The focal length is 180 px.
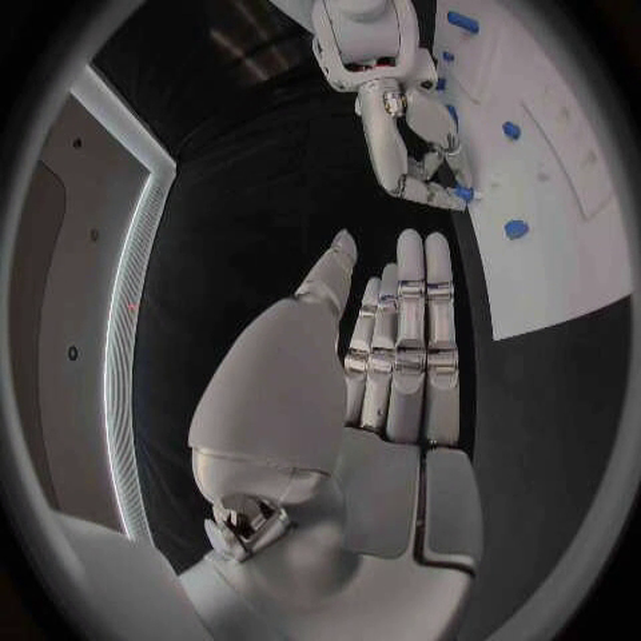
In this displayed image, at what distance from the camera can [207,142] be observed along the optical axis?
1065 millimetres

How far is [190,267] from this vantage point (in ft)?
2.814

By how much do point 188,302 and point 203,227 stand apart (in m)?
0.371

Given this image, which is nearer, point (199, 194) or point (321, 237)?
point (321, 237)

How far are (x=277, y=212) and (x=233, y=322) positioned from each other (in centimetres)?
46.0

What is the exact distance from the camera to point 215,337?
29.67 inches

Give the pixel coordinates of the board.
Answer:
(561,200)

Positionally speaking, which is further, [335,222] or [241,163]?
[241,163]

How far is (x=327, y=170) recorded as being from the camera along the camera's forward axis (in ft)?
2.606

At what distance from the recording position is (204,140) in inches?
41.27

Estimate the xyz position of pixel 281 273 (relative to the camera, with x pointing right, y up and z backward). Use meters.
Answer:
(-0.183, 0.162, -0.742)

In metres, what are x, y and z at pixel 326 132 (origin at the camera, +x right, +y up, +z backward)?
(0.009, 0.884, -0.854)

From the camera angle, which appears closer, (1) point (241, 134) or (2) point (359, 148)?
(2) point (359, 148)

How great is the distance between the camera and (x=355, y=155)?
30.88 inches

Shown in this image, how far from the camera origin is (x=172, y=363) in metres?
0.780

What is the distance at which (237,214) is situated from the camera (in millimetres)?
855

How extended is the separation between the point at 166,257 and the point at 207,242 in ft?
1.349

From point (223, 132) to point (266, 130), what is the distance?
47.4 cm
